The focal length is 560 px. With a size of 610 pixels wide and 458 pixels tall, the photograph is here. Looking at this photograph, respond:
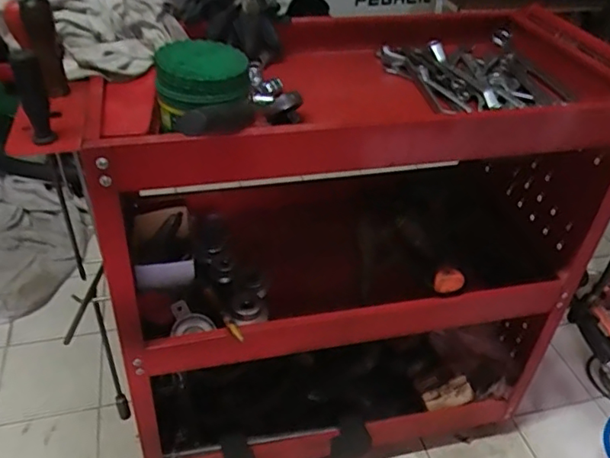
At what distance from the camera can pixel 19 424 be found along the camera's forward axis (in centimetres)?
111.2

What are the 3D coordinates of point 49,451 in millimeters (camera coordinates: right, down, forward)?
(-490, 426, 1077)

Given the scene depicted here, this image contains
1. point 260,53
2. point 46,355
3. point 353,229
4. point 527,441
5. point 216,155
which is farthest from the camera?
point 46,355

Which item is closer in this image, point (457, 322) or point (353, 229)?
point (457, 322)

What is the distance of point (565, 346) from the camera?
133.5 centimetres

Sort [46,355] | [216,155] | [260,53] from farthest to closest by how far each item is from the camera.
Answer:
[46,355]
[260,53]
[216,155]

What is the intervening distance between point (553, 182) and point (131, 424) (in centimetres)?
88.6

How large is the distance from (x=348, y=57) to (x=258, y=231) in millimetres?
327

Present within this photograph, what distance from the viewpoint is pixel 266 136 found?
0.567 m

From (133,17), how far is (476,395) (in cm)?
86.3

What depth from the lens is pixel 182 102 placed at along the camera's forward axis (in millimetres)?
587

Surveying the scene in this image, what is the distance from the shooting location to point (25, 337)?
1299mm

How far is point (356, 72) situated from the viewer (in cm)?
87.4

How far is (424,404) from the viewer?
1034mm

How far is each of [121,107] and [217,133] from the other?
0.193 m

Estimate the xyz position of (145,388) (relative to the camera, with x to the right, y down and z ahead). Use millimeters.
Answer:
(-220, 219, 774)

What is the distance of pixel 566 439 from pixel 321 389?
52.9cm

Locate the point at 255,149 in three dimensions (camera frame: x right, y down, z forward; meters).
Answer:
(-0.051, -0.080, 0.569)

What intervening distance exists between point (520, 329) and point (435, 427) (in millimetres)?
244

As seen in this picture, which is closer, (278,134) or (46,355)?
(278,134)

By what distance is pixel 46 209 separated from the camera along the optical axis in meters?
1.613

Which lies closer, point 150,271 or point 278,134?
point 278,134

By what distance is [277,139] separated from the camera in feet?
1.882
